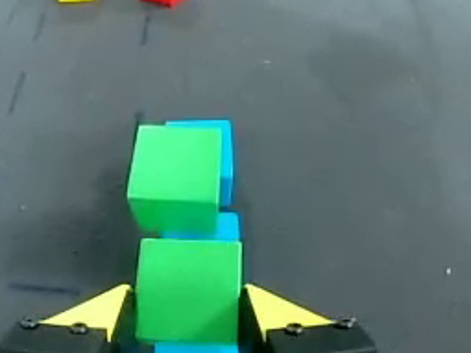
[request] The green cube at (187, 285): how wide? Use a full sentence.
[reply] The real width of the green cube at (187, 285) is roughly 3.0 cm.
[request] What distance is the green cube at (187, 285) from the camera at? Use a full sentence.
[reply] The camera sees the green cube at (187, 285) at a depth of 10.4 cm.
